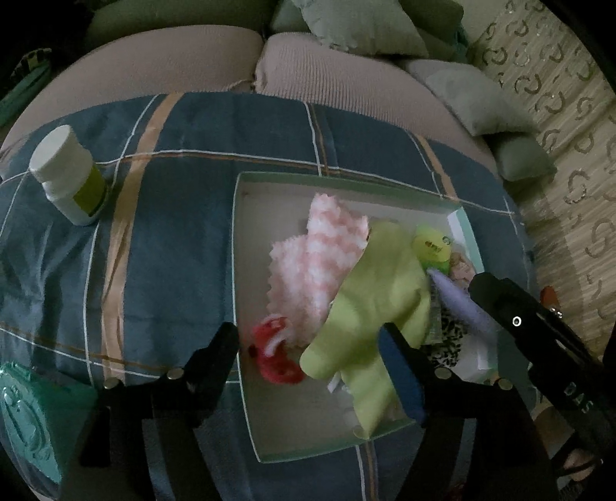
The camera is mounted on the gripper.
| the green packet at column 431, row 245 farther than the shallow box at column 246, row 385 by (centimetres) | 6.6 |
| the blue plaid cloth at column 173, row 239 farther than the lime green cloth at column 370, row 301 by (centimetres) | 2.7 |
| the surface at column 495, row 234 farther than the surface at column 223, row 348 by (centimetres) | 24.9 |
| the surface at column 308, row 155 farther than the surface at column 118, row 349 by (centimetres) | 11.9 |
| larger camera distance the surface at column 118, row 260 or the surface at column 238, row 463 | surface at column 118, row 260 |
